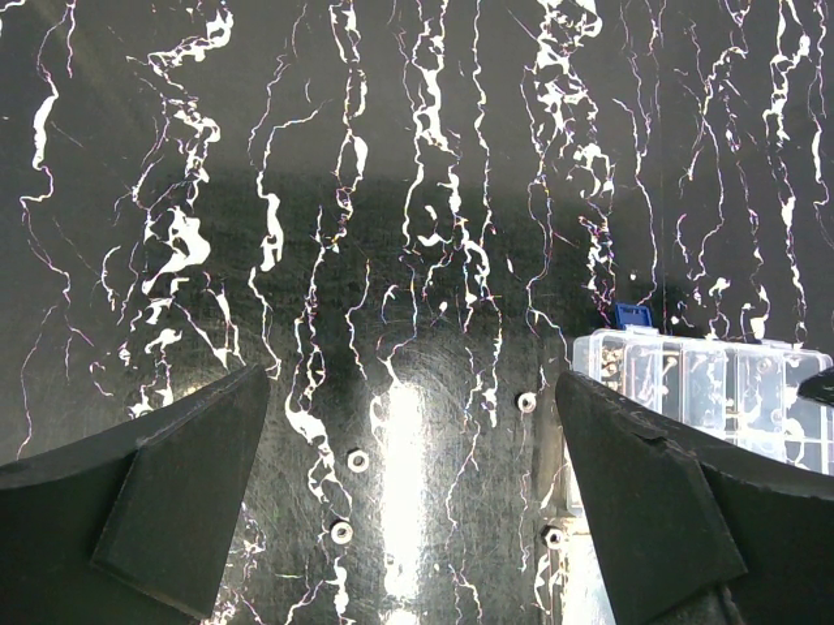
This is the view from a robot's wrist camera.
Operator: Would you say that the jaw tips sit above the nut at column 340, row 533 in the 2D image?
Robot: yes
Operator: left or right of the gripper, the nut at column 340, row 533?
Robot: left
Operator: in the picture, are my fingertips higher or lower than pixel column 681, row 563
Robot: higher
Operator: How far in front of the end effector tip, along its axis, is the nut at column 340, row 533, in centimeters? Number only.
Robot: 2.3
